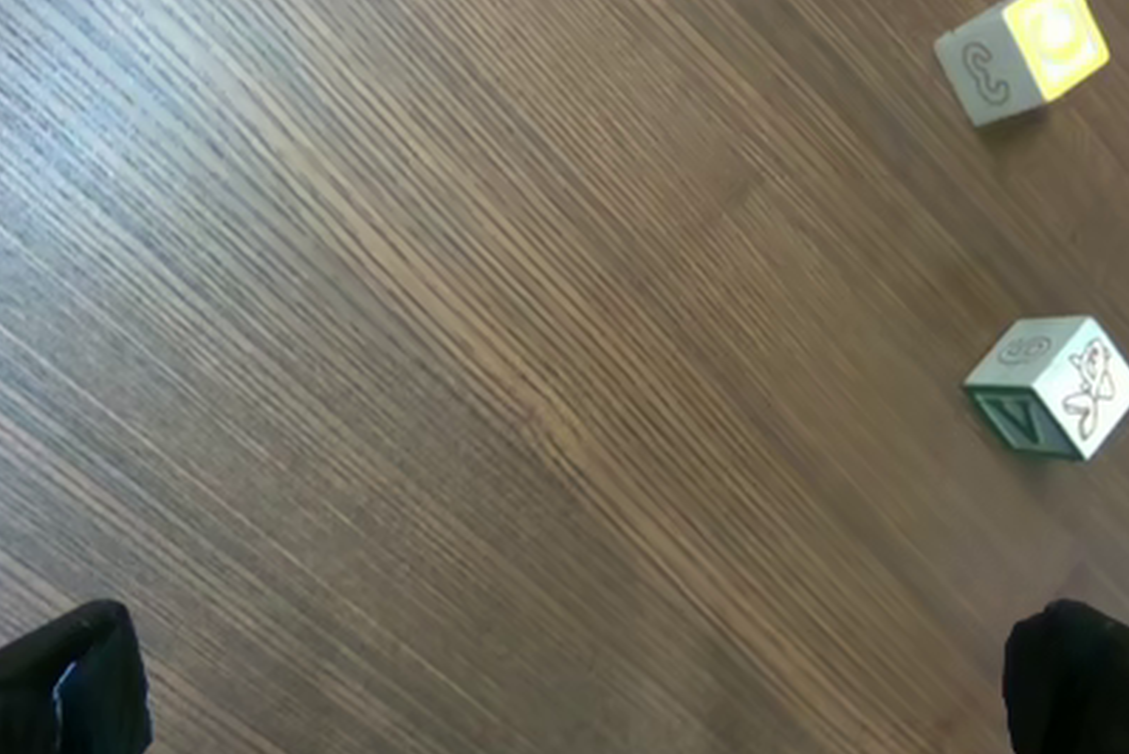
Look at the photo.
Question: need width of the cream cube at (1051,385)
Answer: It measures about 4.3 cm.

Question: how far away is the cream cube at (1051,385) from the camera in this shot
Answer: Somewhere near 25.7 cm.

